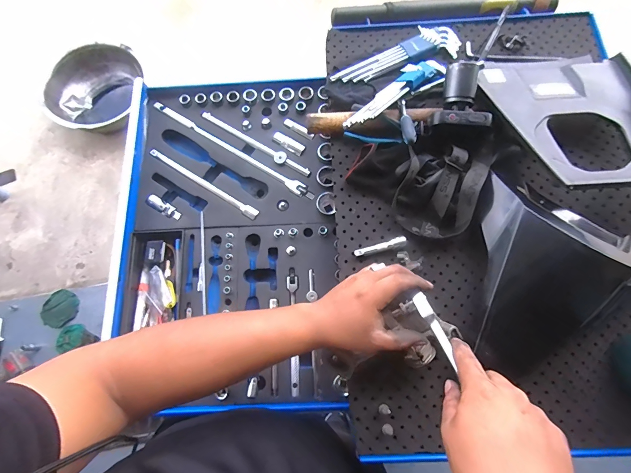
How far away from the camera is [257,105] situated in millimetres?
650

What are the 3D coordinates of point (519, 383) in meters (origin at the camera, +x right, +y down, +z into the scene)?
(0.266, 0.192, 0.442)

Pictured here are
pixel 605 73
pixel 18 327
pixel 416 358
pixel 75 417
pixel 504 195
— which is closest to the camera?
pixel 75 417

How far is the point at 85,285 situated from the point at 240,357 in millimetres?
1462

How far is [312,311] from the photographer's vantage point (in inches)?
15.77

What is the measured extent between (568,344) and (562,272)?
3.74 inches

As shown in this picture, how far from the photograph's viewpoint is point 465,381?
29.9cm

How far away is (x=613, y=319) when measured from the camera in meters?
0.456

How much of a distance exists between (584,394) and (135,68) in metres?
2.014

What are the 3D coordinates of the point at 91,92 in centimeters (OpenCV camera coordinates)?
(-118.5, -76.5, 172.2)

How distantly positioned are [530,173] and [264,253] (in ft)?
1.448

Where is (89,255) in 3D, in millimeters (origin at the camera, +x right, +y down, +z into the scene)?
(-1025, 83, 1489)

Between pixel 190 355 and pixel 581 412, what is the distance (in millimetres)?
481

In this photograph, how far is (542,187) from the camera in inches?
19.86

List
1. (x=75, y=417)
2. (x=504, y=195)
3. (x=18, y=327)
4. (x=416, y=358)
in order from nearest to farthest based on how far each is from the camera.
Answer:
(x=75, y=417), (x=416, y=358), (x=504, y=195), (x=18, y=327)

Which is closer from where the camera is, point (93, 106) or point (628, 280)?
point (628, 280)

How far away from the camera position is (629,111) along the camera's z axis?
1.576ft

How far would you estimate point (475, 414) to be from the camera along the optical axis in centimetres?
27.0

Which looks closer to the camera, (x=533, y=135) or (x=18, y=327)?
(x=533, y=135)

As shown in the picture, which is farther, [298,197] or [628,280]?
[298,197]

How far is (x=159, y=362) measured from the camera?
1.093 feet

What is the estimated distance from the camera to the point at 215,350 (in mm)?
352

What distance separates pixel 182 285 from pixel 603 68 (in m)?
0.771
